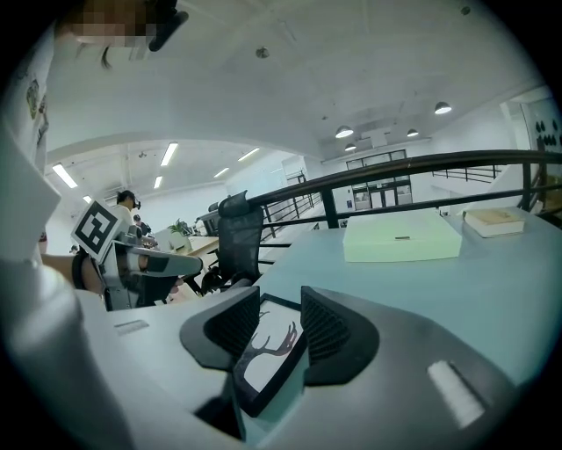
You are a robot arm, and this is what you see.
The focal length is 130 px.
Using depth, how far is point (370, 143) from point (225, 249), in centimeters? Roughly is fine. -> about 647 cm
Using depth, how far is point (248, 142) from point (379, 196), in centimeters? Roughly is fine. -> about 585 cm
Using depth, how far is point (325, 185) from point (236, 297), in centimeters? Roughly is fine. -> about 70 cm
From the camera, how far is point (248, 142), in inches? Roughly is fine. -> about 97 in
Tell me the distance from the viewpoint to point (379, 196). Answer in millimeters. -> about 5124 mm
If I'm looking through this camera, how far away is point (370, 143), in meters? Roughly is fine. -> about 4.40 m
